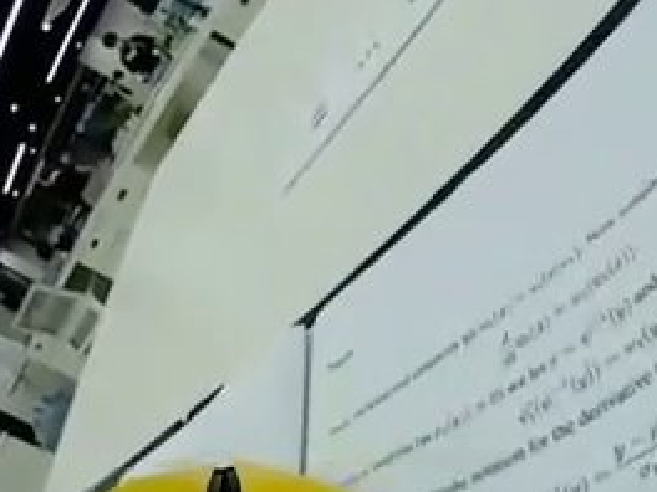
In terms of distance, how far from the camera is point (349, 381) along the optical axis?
0.167m

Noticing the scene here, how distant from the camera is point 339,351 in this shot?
0.182m

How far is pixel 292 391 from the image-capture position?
0.645 ft

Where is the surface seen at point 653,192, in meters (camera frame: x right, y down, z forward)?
(0.073, -0.011, 0.101)

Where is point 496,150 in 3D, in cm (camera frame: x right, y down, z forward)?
(5.7, -3.1, 16.7)

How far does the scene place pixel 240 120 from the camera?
56.8 cm

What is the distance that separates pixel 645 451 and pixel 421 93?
0.625 feet

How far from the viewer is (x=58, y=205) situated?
14.941 ft

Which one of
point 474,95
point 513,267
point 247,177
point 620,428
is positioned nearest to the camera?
point 620,428

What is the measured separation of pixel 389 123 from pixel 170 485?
0.200 metres

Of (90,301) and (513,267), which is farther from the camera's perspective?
(90,301)

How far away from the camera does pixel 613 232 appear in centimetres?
10.7

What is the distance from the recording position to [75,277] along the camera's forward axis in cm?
294.9

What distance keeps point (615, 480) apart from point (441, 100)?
6.74 inches

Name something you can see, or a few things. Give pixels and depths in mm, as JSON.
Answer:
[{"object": "printed page", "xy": [643, 381], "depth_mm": 85}]

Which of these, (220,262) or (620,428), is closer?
(620,428)

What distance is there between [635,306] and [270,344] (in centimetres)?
17.4

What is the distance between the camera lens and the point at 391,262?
0.181 metres
